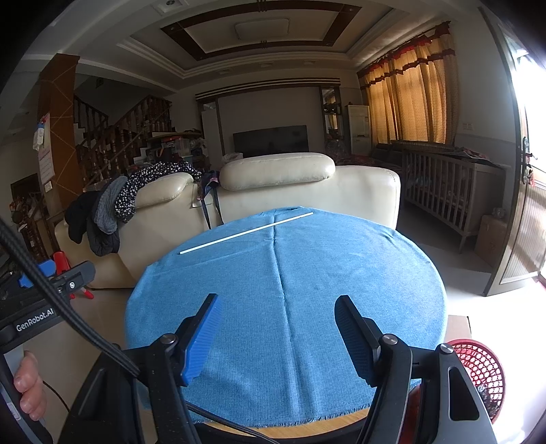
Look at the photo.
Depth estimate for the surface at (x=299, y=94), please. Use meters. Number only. 3.93
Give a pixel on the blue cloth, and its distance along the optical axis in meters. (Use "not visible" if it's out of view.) (x=307, y=273), 0.52 m
